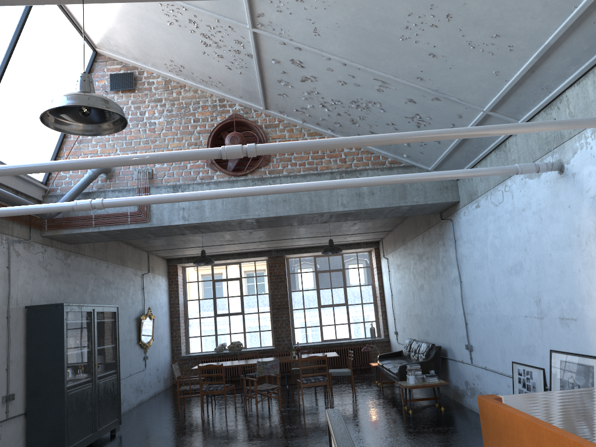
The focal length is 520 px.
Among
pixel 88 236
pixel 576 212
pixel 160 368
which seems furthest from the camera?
pixel 160 368

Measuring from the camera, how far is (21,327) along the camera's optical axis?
750 cm

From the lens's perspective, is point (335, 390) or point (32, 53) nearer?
point (32, 53)

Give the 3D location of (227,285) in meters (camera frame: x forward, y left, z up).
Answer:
(17.23, 2.34, -2.07)

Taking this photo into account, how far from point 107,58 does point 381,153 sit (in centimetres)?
499

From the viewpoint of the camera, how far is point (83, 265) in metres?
9.91

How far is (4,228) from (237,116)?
3918 millimetres

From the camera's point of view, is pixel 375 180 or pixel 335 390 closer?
pixel 375 180

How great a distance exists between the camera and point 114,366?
9561 mm

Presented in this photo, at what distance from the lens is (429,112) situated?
259 inches

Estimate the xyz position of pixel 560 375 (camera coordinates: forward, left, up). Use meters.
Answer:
(5.52, -2.80, -1.63)

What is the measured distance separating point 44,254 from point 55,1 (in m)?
5.92

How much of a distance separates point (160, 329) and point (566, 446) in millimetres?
13365

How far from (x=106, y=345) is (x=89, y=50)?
5.14m

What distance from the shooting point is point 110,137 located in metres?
8.70

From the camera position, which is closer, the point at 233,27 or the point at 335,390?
the point at 233,27

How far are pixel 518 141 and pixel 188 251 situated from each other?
10.8m

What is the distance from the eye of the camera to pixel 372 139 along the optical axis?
3920mm

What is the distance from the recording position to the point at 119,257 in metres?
12.0

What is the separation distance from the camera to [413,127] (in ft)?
23.5

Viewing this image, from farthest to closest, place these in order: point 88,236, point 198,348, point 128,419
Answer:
point 198,348 > point 128,419 > point 88,236

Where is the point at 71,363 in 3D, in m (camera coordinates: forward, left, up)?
(7.79, 3.41, -2.11)

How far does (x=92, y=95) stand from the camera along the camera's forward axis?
300cm
